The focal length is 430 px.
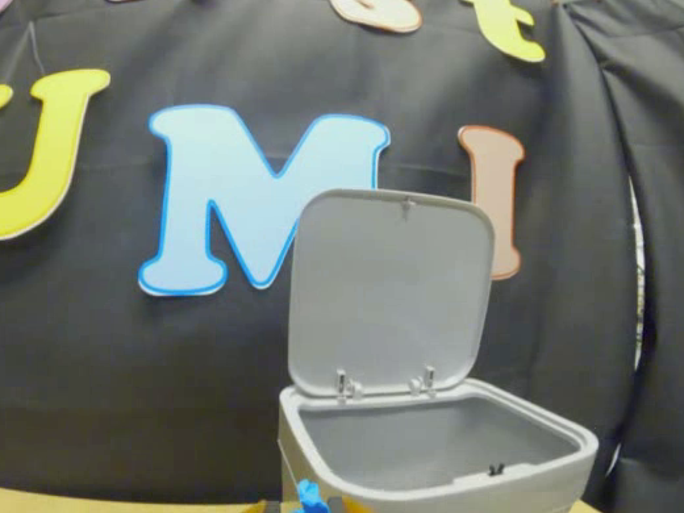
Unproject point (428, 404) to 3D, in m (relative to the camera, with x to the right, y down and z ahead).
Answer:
(0.097, 0.178, 0.423)

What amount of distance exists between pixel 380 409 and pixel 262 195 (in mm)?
410

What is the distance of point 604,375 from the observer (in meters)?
0.832

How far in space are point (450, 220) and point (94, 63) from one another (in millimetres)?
667

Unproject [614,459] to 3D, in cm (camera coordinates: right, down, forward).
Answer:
(71.4, 52.8, 78.1)

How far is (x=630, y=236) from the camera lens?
922 millimetres

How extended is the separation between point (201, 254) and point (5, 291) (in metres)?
0.332

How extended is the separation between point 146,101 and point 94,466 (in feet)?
2.299

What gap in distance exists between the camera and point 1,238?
510 mm

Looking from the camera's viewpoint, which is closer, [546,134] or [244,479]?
[244,479]

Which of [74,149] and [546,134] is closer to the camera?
[74,149]

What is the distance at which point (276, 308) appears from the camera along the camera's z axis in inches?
25.28

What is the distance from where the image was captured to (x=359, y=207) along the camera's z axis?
1.370 feet

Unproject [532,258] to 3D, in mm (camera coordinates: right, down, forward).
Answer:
(410, -9, 848)

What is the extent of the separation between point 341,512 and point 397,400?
1.013 feet

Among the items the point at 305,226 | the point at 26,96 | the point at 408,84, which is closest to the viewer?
the point at 305,226

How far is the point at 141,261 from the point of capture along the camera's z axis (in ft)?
1.919

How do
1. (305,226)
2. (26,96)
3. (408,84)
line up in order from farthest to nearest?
(408,84) > (26,96) > (305,226)

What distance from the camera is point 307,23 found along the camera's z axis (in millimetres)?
740

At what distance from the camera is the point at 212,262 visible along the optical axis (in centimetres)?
60.8

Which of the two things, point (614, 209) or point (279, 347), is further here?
point (614, 209)

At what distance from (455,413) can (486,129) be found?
2.196 ft

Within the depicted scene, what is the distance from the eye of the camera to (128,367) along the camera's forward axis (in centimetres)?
55.7
